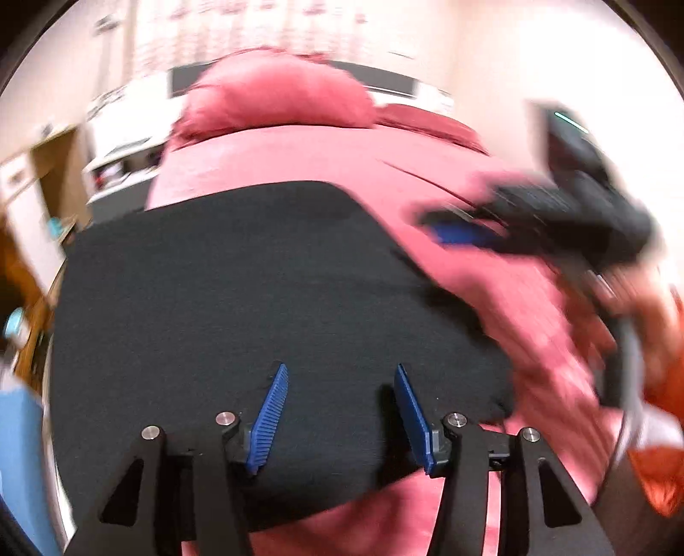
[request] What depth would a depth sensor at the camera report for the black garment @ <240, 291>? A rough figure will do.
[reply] about 19 cm
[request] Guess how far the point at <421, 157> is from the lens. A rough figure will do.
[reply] about 73 cm
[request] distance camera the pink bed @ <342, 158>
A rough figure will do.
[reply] about 58 cm
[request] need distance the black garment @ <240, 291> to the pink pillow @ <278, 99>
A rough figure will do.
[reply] about 100 cm
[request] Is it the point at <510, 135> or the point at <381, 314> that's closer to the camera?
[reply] the point at <381, 314>
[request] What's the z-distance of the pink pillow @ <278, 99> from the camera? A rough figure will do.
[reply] about 80 cm
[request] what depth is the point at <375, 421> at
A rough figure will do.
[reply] about 13 cm
